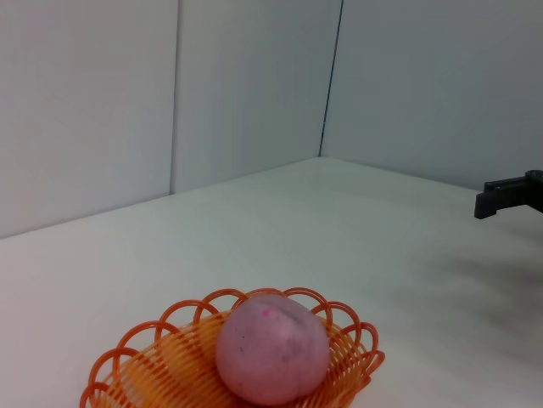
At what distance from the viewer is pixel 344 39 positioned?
33.41 inches

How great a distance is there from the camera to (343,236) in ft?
1.843

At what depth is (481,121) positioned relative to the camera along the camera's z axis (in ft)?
2.563

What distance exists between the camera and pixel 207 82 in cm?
62.8

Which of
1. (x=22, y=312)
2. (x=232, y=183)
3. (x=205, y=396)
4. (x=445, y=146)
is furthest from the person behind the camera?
(x=445, y=146)

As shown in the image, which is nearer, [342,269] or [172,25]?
[342,269]

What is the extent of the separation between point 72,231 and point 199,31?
0.873 ft

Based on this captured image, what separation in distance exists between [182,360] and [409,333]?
17.8cm

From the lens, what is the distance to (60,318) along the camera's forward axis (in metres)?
0.362

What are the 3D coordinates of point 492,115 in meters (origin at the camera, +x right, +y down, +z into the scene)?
(0.335, -0.135, 0.771)

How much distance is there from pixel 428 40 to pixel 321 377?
25.39 inches

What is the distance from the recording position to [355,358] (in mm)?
300

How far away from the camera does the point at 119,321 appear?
364mm

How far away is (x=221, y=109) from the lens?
66.4 centimetres

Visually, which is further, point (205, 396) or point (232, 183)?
point (232, 183)

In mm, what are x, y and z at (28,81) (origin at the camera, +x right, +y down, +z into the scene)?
(-205, -108, 451)

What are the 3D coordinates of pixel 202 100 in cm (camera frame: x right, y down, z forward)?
(-7.7, -12.9, 63.1)

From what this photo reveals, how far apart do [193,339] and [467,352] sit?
197 mm

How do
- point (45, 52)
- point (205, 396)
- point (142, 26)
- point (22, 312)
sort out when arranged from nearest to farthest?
point (205, 396), point (22, 312), point (45, 52), point (142, 26)

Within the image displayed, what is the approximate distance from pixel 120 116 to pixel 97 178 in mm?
69

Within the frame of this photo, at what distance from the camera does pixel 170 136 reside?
1.993 feet

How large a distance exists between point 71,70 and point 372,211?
38.4 cm

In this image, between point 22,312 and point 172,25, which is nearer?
point 22,312
